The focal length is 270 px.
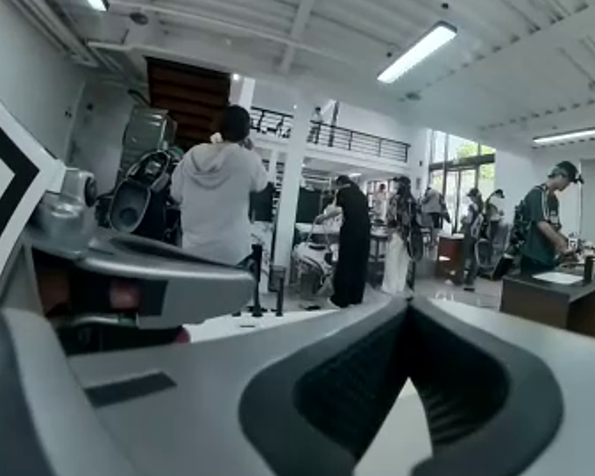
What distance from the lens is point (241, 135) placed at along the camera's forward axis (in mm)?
1577

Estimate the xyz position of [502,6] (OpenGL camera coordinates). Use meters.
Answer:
(1.431, 1.769, -1.107)

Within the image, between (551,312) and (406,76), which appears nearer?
(551,312)

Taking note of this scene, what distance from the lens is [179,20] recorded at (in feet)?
8.207

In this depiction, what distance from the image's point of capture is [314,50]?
2.335m

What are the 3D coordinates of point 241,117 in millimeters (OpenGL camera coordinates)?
(-362, 678, -1544)

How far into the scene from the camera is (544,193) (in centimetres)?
136.3

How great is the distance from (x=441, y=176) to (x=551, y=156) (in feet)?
7.059

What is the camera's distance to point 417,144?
4524 mm

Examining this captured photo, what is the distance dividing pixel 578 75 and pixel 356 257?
328.5 centimetres

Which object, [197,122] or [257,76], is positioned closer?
[257,76]

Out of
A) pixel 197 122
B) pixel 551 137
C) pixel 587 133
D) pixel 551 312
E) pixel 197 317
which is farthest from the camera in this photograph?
pixel 197 122

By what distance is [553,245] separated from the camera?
1.384 metres

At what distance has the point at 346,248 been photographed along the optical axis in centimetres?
282.3

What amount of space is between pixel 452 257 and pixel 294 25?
13.157 feet

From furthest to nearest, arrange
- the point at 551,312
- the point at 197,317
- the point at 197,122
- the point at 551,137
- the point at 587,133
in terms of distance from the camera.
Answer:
the point at 197,122
the point at 551,137
the point at 587,133
the point at 551,312
the point at 197,317

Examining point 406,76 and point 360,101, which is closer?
point 406,76

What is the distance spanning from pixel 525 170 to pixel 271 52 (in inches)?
184.87

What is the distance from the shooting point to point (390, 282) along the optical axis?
3542 millimetres

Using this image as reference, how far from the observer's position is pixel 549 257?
1434mm

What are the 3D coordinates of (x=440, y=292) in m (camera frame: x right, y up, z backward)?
(1.928, -0.873, -3.494)

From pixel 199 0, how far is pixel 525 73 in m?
3.611

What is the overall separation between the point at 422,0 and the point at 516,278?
2.272 meters
